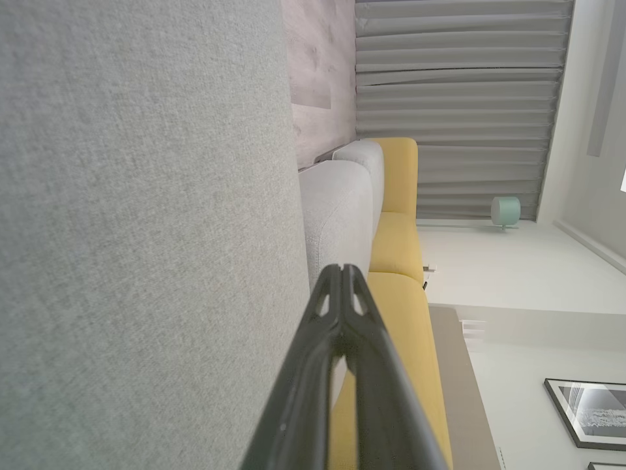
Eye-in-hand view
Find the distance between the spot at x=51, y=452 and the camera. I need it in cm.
approx. 10 cm

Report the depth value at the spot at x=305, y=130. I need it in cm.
approx. 165 cm

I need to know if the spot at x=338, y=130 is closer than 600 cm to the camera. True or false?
true

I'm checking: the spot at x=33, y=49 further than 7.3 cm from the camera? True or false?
true

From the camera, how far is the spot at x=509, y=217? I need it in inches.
approx. 117 in

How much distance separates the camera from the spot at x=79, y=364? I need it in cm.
approx. 11 cm

